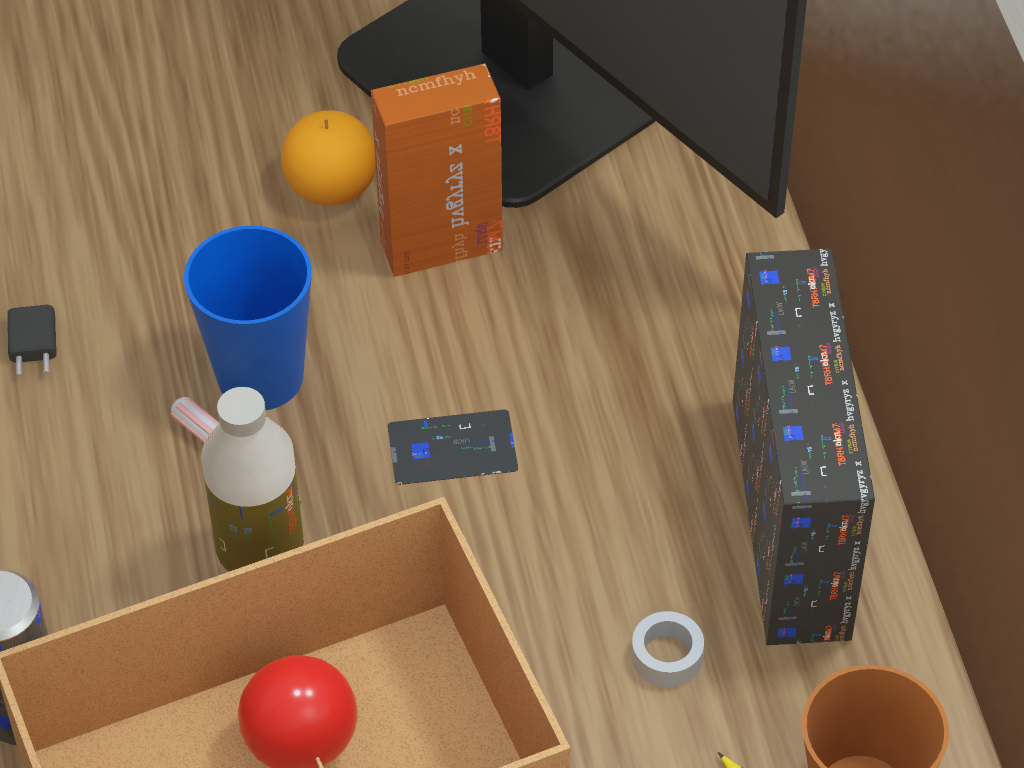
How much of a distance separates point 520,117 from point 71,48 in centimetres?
36.0

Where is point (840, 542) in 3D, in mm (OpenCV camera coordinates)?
(207, 100, 1805)

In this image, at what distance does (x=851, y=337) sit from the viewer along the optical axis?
102.52 inches

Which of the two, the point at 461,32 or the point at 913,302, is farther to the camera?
the point at 913,302

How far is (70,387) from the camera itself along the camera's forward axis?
2032 mm

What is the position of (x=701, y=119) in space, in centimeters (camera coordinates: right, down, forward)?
(13.2, -18.4, 199.2)

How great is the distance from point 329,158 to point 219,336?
204 millimetres

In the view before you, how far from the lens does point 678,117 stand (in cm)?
201.5

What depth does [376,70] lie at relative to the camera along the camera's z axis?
220.4cm

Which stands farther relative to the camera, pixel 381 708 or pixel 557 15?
pixel 557 15

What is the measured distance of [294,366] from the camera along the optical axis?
1.993m

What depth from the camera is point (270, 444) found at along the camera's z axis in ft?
5.996

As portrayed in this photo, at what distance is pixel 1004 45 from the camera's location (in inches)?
79.69

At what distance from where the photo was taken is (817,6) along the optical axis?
8.254 ft

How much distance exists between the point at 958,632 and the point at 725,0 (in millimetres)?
746

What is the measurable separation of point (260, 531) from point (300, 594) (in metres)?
0.058

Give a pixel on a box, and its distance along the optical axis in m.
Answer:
[801,447], 1.793 m

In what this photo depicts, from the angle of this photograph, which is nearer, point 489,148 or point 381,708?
point 381,708

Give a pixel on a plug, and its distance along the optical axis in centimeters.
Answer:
(31,335), 204.1 centimeters
